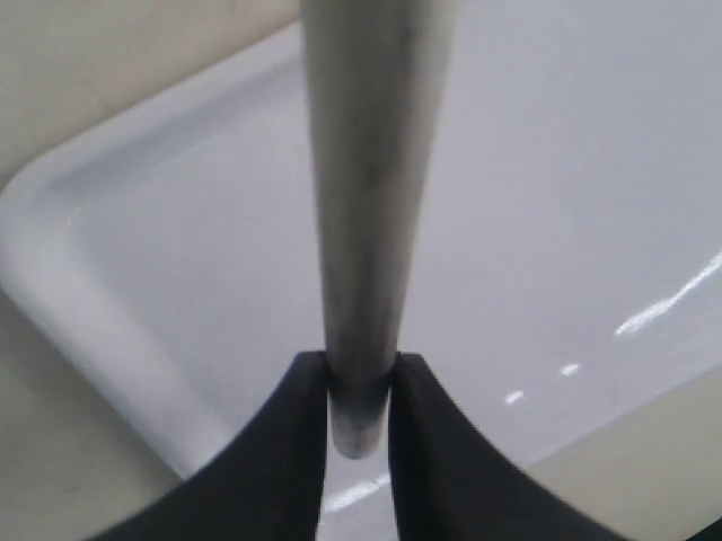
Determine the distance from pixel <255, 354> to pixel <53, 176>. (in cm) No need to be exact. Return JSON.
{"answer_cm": 8}
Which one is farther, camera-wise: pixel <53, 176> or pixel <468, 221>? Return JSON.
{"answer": "pixel <468, 221>"}
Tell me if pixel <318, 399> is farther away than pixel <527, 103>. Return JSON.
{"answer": false}
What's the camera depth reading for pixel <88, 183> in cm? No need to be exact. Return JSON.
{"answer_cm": 15}
